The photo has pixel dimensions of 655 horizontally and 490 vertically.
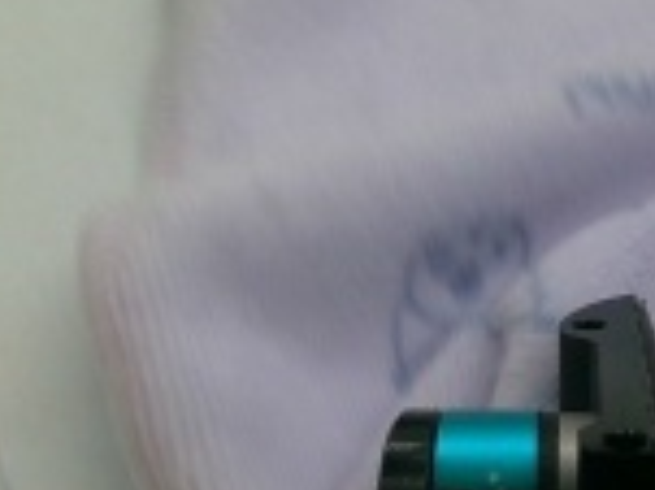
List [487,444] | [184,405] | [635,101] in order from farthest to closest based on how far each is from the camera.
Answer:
[635,101] > [184,405] > [487,444]

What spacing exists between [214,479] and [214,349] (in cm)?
1.5

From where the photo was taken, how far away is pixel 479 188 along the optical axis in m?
0.127

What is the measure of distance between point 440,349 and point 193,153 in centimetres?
5.2

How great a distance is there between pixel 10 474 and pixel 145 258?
37 millimetres

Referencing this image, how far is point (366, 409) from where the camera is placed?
0.111 m

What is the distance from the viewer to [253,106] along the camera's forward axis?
0.151 metres

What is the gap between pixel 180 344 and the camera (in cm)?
10.6

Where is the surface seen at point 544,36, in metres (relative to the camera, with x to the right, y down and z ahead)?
(0.038, -0.037, 0.165)

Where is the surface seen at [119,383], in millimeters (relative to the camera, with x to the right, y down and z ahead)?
(-21, 15, 107)

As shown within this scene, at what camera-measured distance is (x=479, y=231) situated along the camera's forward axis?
12.5 centimetres

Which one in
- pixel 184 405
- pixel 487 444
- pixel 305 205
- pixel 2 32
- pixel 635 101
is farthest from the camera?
pixel 2 32

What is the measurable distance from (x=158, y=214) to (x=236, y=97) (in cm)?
3.9

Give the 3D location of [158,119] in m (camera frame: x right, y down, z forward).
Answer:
(-0.026, -0.020, 0.167)

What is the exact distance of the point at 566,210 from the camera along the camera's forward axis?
0.130m

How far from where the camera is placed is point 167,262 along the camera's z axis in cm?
11.3

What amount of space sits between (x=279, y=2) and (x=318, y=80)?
0.063ft

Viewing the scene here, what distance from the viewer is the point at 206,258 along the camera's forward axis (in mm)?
115

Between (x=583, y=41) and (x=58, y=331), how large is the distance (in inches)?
3.75

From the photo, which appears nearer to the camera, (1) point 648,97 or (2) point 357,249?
(2) point 357,249

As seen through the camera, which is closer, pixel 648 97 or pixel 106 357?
pixel 106 357

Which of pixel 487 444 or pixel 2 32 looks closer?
pixel 487 444

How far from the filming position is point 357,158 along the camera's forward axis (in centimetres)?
13.0
